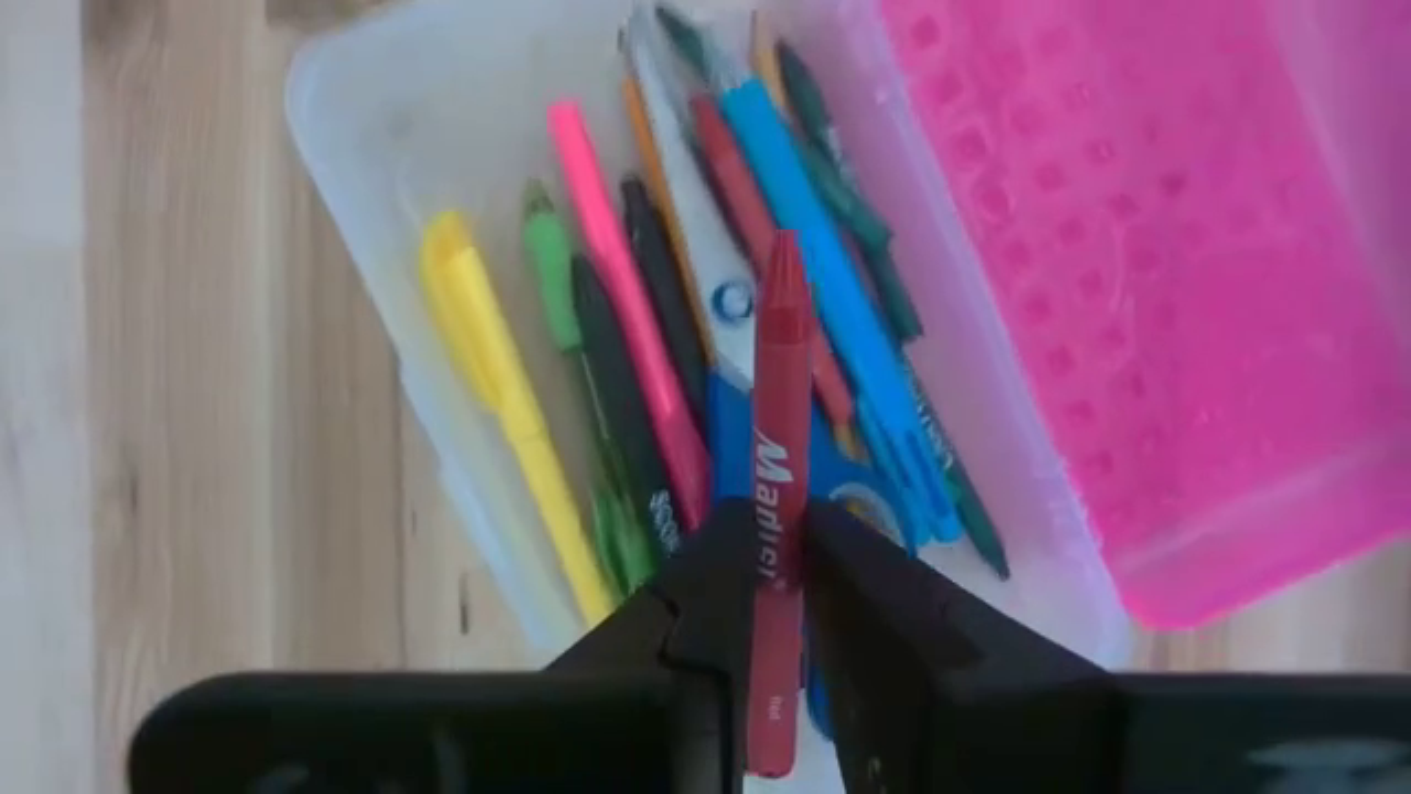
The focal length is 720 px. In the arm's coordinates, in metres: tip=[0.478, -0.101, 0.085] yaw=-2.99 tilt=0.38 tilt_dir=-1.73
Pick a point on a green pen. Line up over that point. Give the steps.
Green pen: at (620, 537)
Where the gripper would land: (715, 476)
Error right in the picture ≈ -0.024 m
Error up in the picture ≈ -0.017 m
Picture right, in the arm's axes = (cos(yaw), sin(yaw)) = (cos(-2.99), sin(-2.99)) = (-0.989, -0.151)
Picture up, in the arm's axes = (-sin(yaw), cos(yaw)) = (0.151, -0.989)
Move = error right × picture right + error up × picture up = -0.024 × (-0.989, -0.151) + (-0.017) × (0.151, -0.989) = (0.021, 0.020) m
Goal = tip + move = (0.478, -0.101) + (0.021, 0.020) = (0.499, -0.081) m
Distance to move = √(0.021² + 0.020²) = 0.029 m
Lined up to begin with (within 0.02 m)? 0.029 ≥ 0.02, so no
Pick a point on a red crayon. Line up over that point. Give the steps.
Red crayon: at (785, 320)
Where the gripper would land: (715, 476)
Error right in the picture ≈ -0.003 m
Error up in the picture ≈ 0.029 m
Picture right, in the arm's axes = (cos(yaw), sin(yaw)) = (cos(-2.99), sin(-2.99)) = (-0.989, -0.151)
Picture up, in the arm's axes = (-sin(yaw), cos(yaw)) = (0.151, -0.989)
Move = error right × picture right + error up × picture up = -0.003 × (-0.989, -0.151) + 0.029 × (0.151, -0.989) = (0.007, -0.028) m
Goal = tip + move = (0.478, -0.101) + (0.007, -0.028) = (0.485, -0.129) m
Distance to move = √(0.007² + (-0.028)²) = 0.029 m
Lined up to begin with (within 0.02 m)? 0.029 ≥ 0.02, so no
